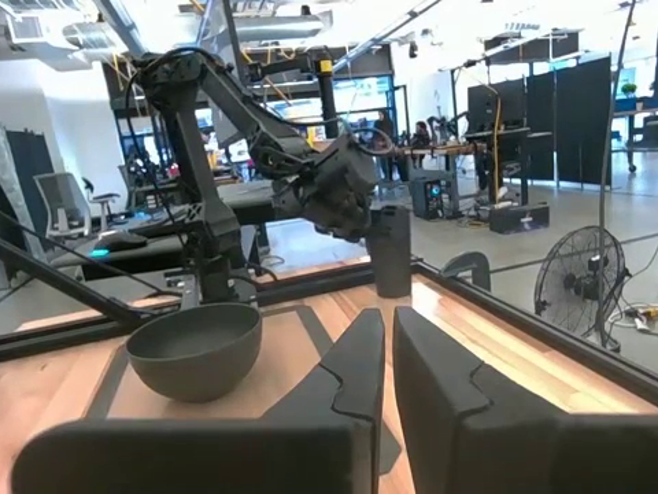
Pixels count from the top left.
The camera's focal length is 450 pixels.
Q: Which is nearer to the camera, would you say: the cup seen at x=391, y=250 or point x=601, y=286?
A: The cup seen at x=391, y=250.
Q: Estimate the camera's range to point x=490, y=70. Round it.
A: Around 5.3 m.
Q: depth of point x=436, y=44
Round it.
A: Around 5.5 m.
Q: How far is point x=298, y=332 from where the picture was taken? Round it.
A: Around 0.6 m.
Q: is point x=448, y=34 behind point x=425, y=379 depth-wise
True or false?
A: True.
